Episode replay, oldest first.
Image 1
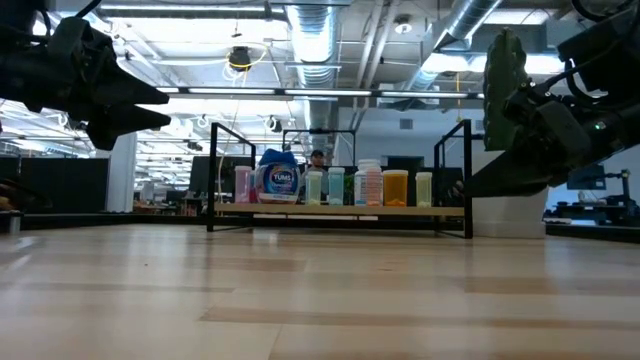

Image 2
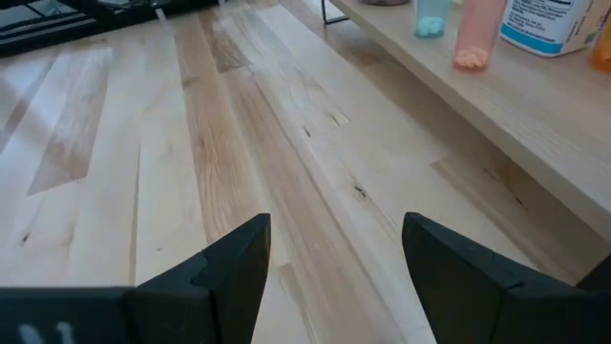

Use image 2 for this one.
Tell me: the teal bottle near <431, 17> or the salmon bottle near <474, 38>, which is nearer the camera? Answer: the salmon bottle
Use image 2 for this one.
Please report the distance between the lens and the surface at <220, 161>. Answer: 24.4 cm
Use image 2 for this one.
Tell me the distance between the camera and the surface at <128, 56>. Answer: 43.2 cm
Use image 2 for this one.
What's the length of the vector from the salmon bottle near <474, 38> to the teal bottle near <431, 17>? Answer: 5.5 cm
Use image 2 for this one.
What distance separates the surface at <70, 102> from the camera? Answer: 35.5 cm
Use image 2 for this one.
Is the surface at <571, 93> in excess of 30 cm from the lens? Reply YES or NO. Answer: NO
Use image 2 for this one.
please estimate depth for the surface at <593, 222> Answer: 12.7 cm
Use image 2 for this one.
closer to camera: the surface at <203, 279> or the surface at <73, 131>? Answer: the surface at <203, 279>
